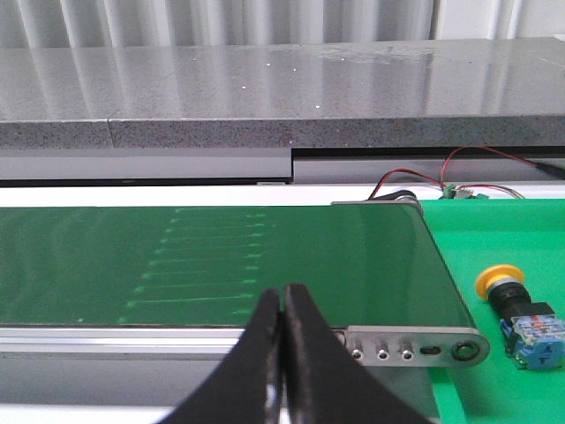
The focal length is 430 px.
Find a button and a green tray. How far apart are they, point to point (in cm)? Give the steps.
Button: pixel (517, 313), depth ≈ 31.6 cm
Green tray: pixel (493, 230), depth ≈ 45.4 cm
Difference across the image ≈ 7.1 cm
Depth difference = 45.4 − 31.6 = 13.8 cm
Distance = √(difference across the image² + depth difference²) = √(7.1² + 13.8²) = 15.5 cm
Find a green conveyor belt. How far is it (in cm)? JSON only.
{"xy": [264, 255], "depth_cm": 32.2}
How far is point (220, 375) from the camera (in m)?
0.07
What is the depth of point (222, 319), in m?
0.27
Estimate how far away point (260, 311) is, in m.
0.10
